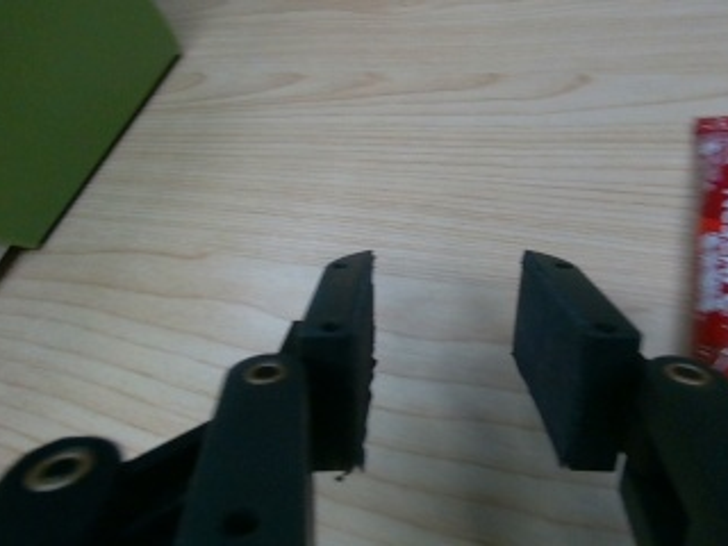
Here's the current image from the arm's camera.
In the real scene, the spot at pixel (x=726, y=32) and the tabletop @ (x=485, y=137) are separated by 10.1cm, point to point.
The tabletop @ (x=485, y=137) sits 17.2cm from the camera.
Comparing the spot at pixel (x=417, y=333) and the spot at pixel (x=114, y=53), the more distant object is the spot at pixel (x=114, y=53).
The spot at pixel (x=410, y=208) has a depth from the camera of 16.3cm.
From the look of it, the spot at pixel (x=242, y=135) is 20.4cm from the camera.
The estimated depth of the spot at pixel (x=726, y=32) from the camera is 17.4cm.
